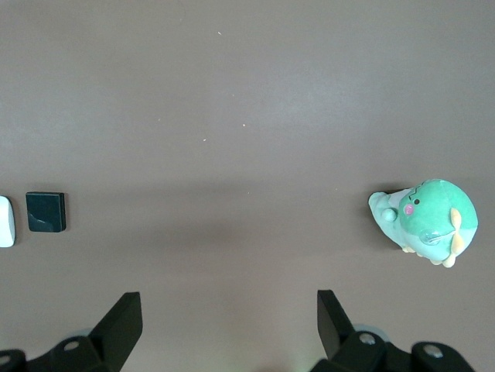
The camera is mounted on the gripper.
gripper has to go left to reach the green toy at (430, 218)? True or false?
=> false
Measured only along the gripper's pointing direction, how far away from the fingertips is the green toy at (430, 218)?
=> 26.6 cm
